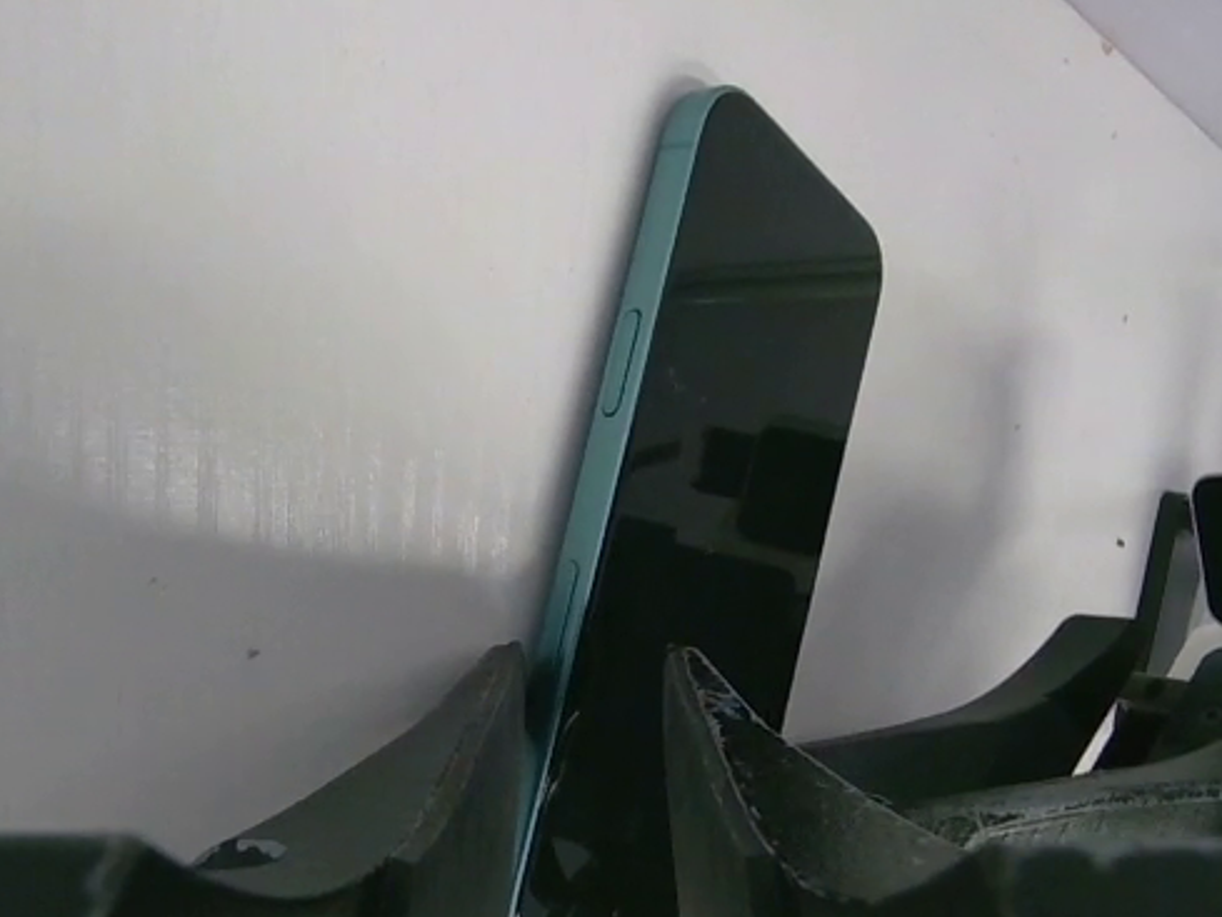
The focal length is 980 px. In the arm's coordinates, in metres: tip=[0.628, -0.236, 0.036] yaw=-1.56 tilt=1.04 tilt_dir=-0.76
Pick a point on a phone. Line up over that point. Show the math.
Phone: at (725, 406)
Spot straight below the gripper: (580, 663)
Error right in the picture ≈ 0.036 m
Error up in the picture ≈ 0.037 m
Picture right, in the arm's axes = (cos(yaw), sin(yaw)) = (cos(-1.56), sin(-1.56)) = (0.011, -1.000)
Picture up, in the arm's axes = (-sin(yaw), cos(yaw)) = (1.000, 0.011)
Move = error right · picture right + error up · picture up = 0.036 · (0.011, -1.000) + 0.037 · (1.000, 0.011) = (0.037, -0.036) m
Goal = tip + move = (0.628, -0.236) + (0.037, -0.036) = (0.665, -0.272) m
Distance to move = √(0.037² + (-0.036)²) = 0.052 m
Already lined up (within 0.02 m)? 0.052 ≥ 0.02, so no
